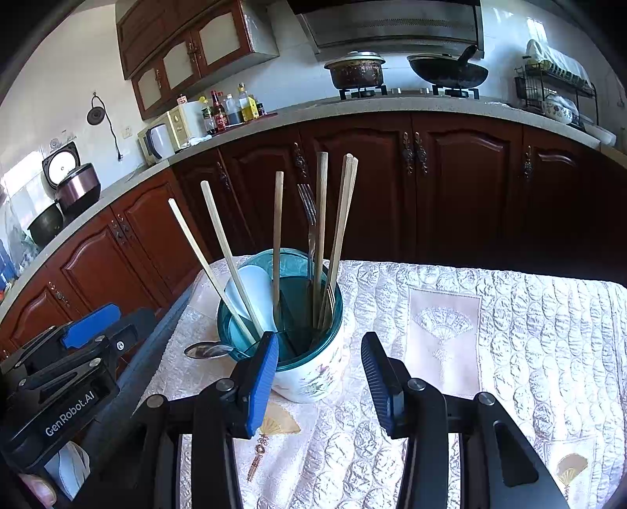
How far apart are the spot at pixel x=326, y=112 and the spot at pixel x=124, y=367 in real space, point to point? 1.485 m
What's the camera's distance to the spot at pixel x=326, y=112? 0.672 m
Estimate the true distance between the spot at pixel x=166, y=124 and the spot at pixel x=257, y=213. 0.869 m
